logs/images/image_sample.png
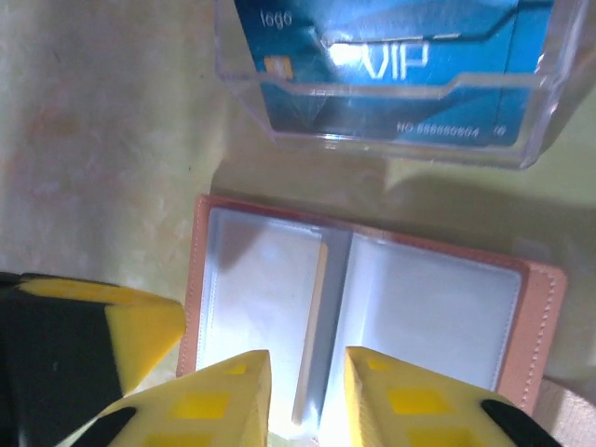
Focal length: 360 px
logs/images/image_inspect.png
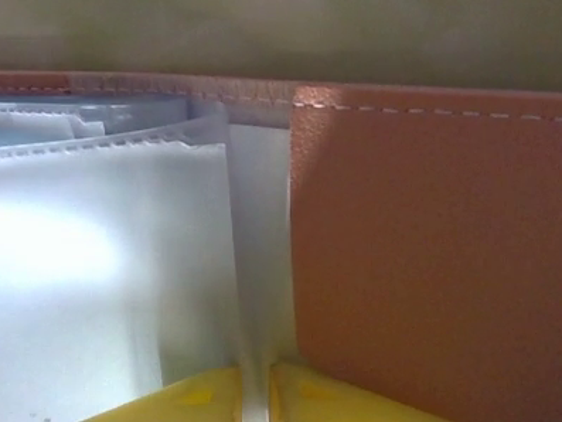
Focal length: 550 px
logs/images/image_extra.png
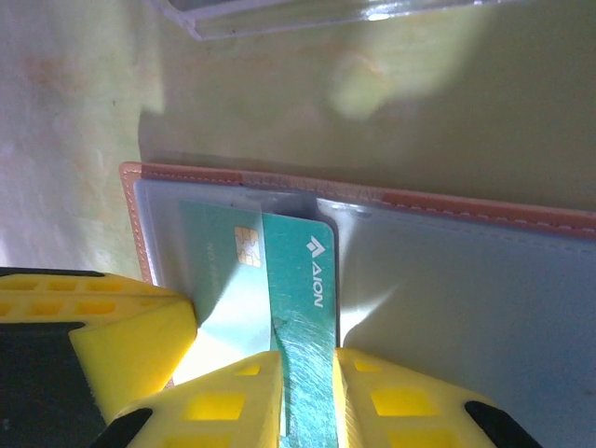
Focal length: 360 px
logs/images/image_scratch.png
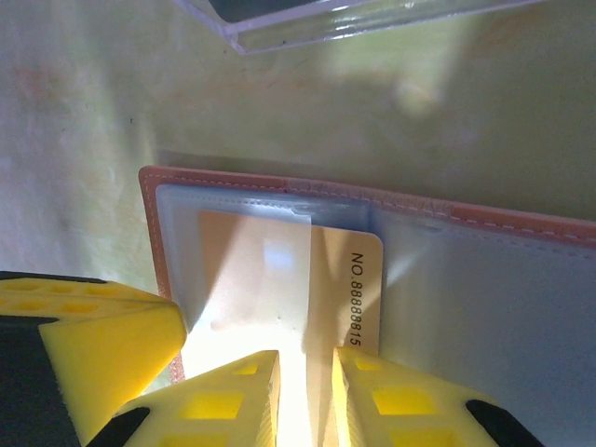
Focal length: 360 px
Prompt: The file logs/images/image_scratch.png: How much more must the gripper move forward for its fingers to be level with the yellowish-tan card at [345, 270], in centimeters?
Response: The gripper's remaining advance to be level with the yellowish-tan card at [345, 270] is 0.6 centimetres.

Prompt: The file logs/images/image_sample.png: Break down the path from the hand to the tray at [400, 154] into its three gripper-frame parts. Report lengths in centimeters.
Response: In the tool frame, the tray at [400, 154] is offset from the fingertips by 3.8 centimetres right, 3.7 centimetres up and 7.4 centimetres forward.

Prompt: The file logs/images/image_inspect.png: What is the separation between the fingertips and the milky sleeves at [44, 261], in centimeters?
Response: Distance from the claw tips to the milky sleeves at [44, 261] is estimated at 4.3 centimetres.

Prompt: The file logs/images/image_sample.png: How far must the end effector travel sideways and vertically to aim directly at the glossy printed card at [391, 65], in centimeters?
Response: The horizontal and vertical correction to target the glossy printed card at [391, 65] is 2.7 centimetres right and 7.0 centimetres up.

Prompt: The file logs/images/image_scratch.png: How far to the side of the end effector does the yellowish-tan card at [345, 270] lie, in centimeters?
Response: The lateral offset of the yellowish-tan card at [345, 270] from the gripper fingertips is 0.9 centimetres right.

